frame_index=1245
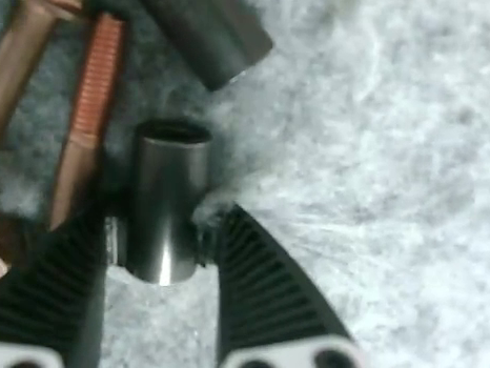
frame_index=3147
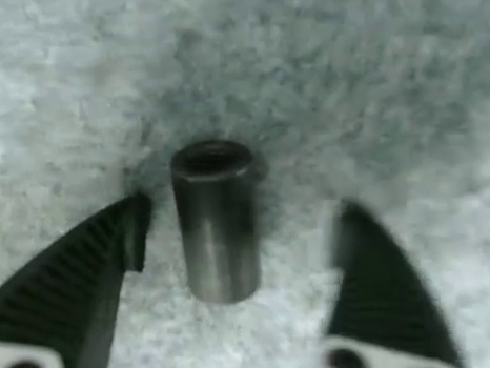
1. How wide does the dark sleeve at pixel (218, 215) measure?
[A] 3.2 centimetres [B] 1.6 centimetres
B
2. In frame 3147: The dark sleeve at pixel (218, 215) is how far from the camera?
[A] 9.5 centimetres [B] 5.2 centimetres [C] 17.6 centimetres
A
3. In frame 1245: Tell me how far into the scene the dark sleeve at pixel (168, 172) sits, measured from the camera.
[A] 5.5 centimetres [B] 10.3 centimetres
B
